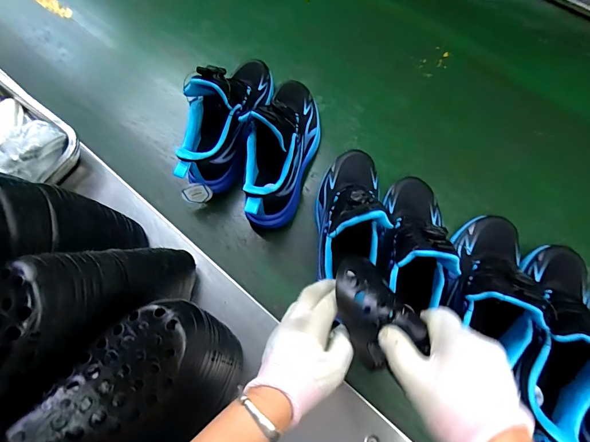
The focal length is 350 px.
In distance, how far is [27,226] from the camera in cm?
35.1

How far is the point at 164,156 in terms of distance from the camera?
63.3 centimetres

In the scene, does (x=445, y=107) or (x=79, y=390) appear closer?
(x=79, y=390)

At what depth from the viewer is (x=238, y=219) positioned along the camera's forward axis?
0.576 m

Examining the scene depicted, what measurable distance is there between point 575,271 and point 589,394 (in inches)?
6.16

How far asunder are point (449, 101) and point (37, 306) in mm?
677

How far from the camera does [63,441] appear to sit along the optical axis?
0.259m

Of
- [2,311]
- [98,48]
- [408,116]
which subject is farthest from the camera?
[98,48]

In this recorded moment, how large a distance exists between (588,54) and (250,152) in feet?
2.155

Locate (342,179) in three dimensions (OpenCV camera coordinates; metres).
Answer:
(0.072, -0.062, 0.523)

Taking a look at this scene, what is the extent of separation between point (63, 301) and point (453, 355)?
0.315 meters

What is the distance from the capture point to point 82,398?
0.895ft

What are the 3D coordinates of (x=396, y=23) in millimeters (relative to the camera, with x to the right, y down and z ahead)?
(192, -375, 663)

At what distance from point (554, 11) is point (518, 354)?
25.47 inches

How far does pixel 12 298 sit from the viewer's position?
10.59 inches

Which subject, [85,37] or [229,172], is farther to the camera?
[85,37]

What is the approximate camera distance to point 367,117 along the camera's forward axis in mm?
623

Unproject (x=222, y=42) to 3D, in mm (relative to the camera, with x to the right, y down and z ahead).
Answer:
(-146, -359, 704)

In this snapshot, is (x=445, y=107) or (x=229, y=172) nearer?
(x=229, y=172)

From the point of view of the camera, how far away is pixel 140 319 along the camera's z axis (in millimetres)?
301

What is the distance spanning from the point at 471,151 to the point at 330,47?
1.085ft

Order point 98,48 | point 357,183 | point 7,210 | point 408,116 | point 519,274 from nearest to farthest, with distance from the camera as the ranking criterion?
point 7,210, point 519,274, point 357,183, point 408,116, point 98,48

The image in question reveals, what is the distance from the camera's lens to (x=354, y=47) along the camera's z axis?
0.673 metres
